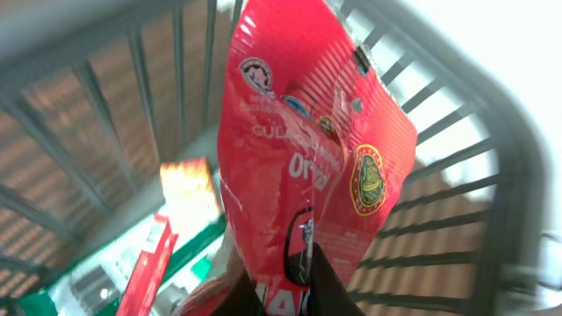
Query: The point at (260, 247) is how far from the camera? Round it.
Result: About 7 cm from the camera.
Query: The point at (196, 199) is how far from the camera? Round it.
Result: About 32 cm from the camera.
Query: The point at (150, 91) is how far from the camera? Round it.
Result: About 23 cm from the camera.
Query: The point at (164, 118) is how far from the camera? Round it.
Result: About 27 cm from the camera.
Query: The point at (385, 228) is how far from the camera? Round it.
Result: About 31 cm from the camera.
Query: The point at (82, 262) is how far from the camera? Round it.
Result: About 29 cm from the camera.
